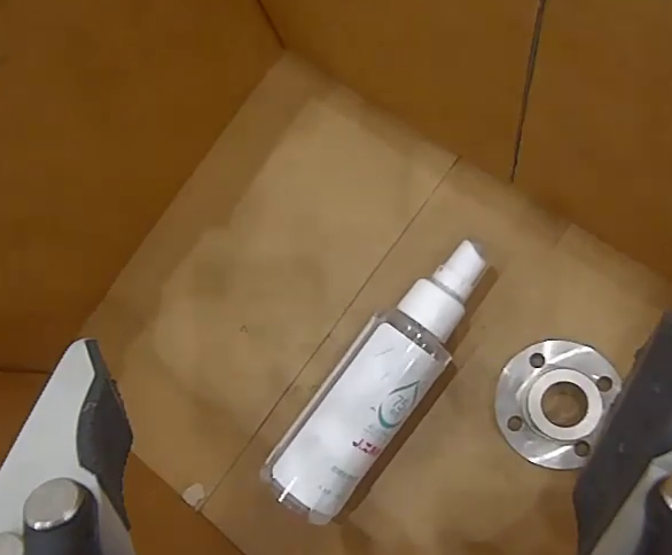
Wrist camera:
Does the gap between the lens and the spray bottle at x=373, y=407 exceed 9 centimetres?
Answer:
yes
In this picture, how far from the camera is the metal flange at x=559, y=403 (cm)? A rough figure will do. Spell it out.
Answer:
twenty-three centimetres
i need the depth for point x=450, y=319
(in cm) A rough figure will do. Spell it out.
Answer:
twenty-four centimetres
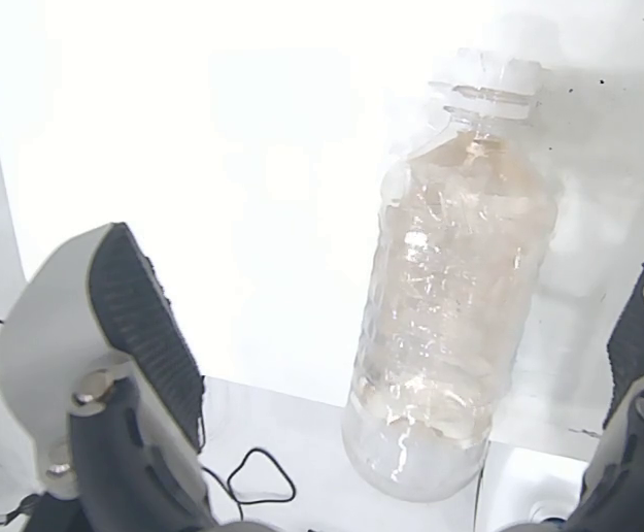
Does the gap between the lens and point x=638, y=56 exceed 8 centimetres?
Answer:
yes
In this picture, how far from the camera is point x=483, y=279 (cm)? A rough figure will do. Spell it out.
Answer:
eighteen centimetres
i need the depth for point x=140, y=78
(in cm) A rough figure will do. Spell it out.
Answer:
twenty-six centimetres
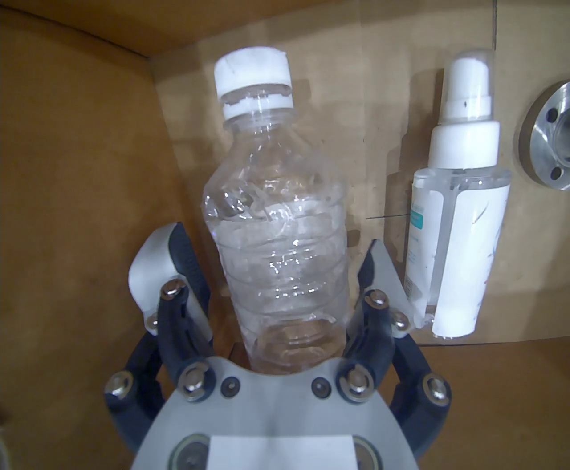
Does the gap between the lens and the box floor at x=184, y=119 exceed 20 centimetres?
Answer:
no
In this picture, how far from the camera is point x=357, y=36 (cm)? A rough figure will do. Spell it out.
Answer:
ten centimetres
i need the depth for point x=413, y=139
(in cm) A rough figure will do. Spell it out.
Answer:
eleven centimetres
